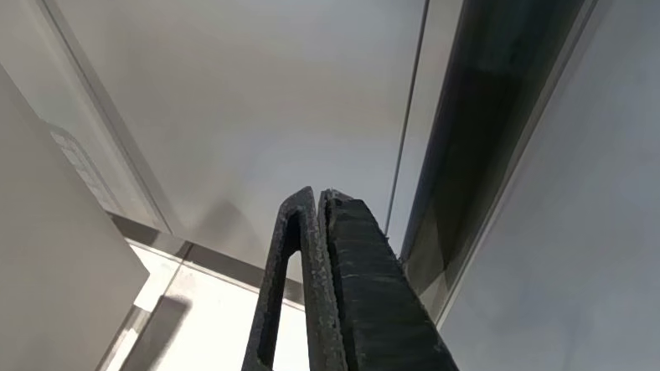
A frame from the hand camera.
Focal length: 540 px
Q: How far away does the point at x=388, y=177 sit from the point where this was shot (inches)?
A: Depth: 18in.
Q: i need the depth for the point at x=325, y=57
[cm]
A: I'd say 37cm.
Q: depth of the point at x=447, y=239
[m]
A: That's 0.50m.
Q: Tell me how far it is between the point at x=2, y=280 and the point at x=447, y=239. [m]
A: Around 0.42m.
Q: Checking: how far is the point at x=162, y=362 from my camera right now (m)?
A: The point at x=162, y=362 sits about 0.75m away.
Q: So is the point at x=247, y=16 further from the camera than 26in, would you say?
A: No
